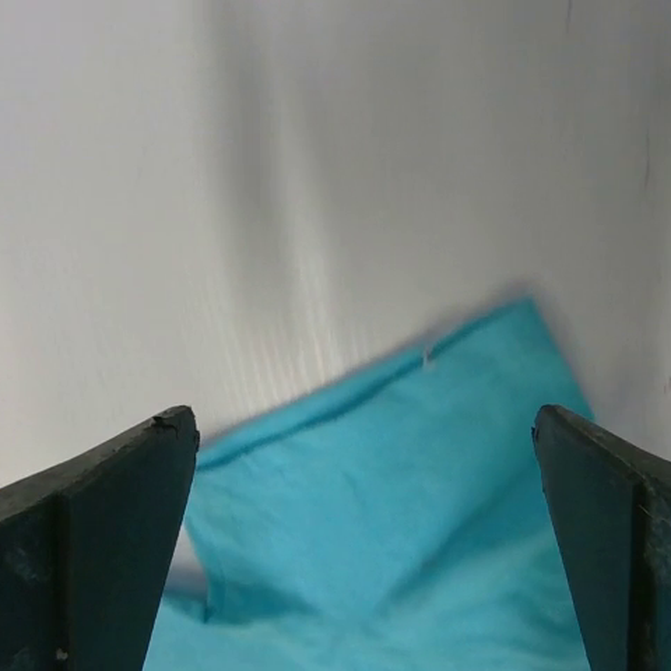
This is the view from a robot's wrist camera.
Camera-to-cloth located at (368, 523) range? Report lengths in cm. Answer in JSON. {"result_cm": 24.5}
